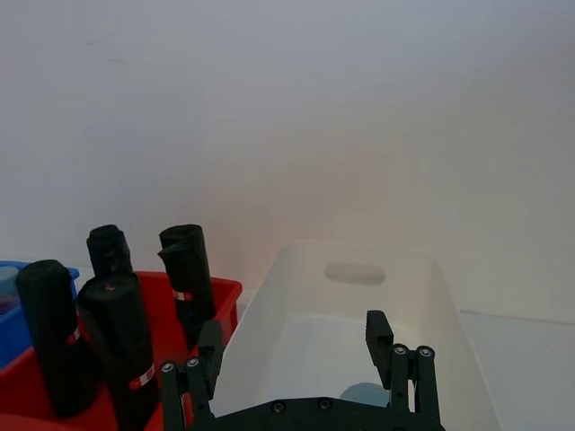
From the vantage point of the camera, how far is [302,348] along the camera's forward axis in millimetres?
446

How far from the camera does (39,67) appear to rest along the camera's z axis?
528mm

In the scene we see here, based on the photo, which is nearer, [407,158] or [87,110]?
[407,158]

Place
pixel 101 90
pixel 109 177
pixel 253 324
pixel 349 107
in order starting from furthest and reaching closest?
pixel 109 177
pixel 101 90
pixel 349 107
pixel 253 324

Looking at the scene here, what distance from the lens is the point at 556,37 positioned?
376 millimetres

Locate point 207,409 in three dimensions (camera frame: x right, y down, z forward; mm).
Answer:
(-27, 66, 120)

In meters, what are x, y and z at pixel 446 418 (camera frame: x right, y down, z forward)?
(0.148, 0.187, 0.323)

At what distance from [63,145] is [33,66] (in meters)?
0.119

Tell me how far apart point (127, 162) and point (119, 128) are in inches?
2.08

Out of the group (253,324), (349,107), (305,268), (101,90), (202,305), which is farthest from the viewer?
(101,90)

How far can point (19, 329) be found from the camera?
0.425m

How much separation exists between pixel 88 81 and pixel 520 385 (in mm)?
693

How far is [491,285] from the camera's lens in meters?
0.491

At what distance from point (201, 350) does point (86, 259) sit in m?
0.602

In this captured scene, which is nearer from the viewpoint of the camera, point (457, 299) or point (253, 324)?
point (253, 324)

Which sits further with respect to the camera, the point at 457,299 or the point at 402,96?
the point at 457,299

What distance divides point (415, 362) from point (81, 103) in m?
0.585

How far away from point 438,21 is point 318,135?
0.187 metres

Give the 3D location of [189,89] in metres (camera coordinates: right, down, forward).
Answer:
(-0.135, -0.176, 0.490)

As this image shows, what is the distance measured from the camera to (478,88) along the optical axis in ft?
1.343

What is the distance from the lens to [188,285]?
398 mm

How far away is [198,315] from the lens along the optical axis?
41.4 centimetres

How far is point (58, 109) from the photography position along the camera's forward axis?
1.795 ft
